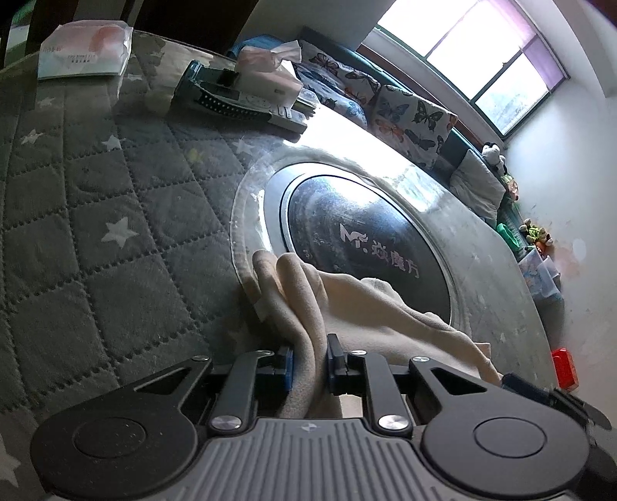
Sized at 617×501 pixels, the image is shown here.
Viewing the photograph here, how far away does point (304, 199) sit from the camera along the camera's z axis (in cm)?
27.9

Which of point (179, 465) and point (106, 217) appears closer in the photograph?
point (179, 465)

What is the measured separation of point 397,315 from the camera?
209 millimetres

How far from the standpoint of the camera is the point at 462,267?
1.332 ft

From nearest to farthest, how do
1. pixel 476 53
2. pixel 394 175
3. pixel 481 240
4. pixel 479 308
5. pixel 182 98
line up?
pixel 182 98
pixel 479 308
pixel 394 175
pixel 481 240
pixel 476 53

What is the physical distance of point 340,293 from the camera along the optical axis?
19.6 cm

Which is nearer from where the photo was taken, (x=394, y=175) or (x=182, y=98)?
(x=182, y=98)

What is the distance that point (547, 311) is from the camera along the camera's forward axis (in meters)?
1.693

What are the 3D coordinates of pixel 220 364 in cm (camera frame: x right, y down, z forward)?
(-5.0, 5.2, 14.9)

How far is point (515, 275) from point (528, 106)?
3230mm

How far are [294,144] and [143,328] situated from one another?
284 mm

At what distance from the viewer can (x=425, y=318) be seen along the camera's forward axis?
224 mm

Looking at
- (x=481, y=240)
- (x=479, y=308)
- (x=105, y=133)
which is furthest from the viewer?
(x=481, y=240)

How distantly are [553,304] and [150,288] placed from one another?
2.548 metres

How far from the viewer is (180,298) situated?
6.18 inches

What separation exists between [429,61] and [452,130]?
0.997 meters

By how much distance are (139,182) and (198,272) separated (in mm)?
91

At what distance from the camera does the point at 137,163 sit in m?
0.190

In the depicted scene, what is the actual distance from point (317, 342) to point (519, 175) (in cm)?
331.7

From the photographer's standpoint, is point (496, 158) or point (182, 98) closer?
point (182, 98)

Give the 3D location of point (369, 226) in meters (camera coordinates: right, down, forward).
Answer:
(0.067, -0.051, 0.318)

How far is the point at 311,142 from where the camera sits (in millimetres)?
365

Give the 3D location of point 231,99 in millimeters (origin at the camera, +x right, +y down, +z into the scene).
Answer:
(-96, -210, 294)
